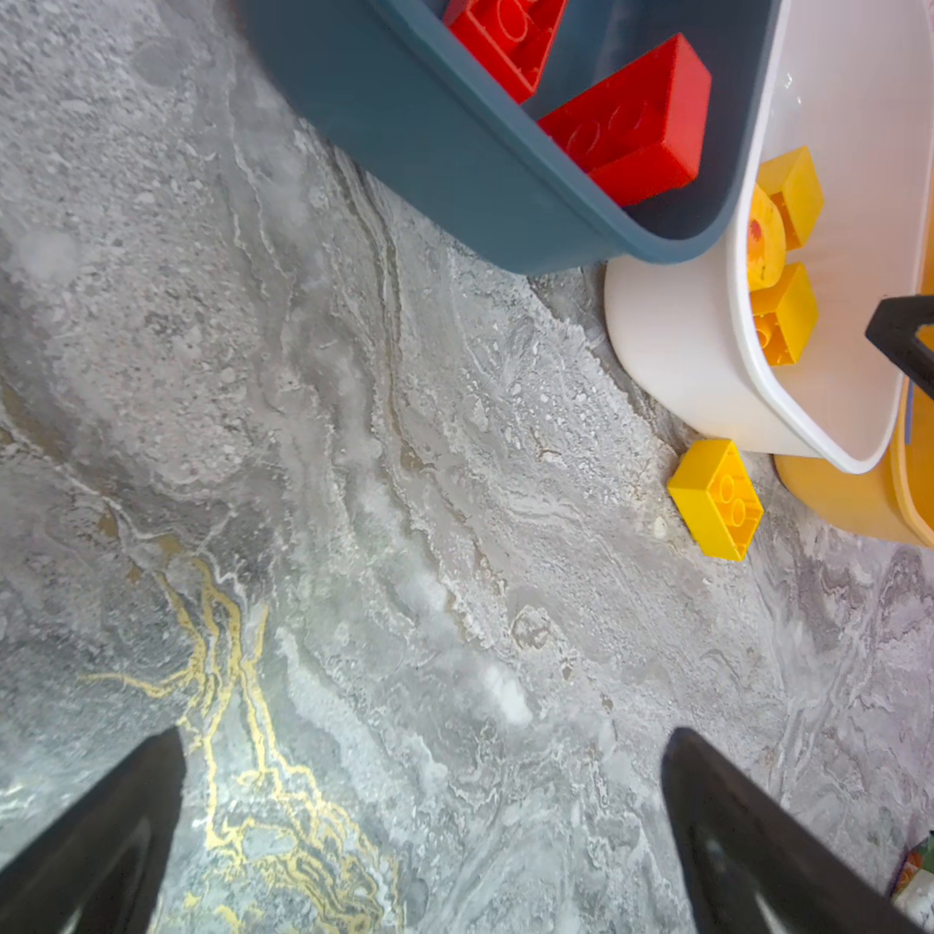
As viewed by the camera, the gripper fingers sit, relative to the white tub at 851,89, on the left.
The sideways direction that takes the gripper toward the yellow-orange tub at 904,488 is right.
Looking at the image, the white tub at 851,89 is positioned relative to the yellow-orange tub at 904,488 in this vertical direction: up.
